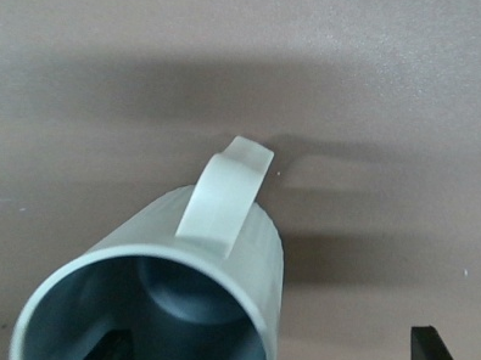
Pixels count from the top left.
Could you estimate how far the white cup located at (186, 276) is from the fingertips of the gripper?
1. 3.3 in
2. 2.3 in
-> 1.
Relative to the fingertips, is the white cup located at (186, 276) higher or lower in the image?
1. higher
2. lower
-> 1.
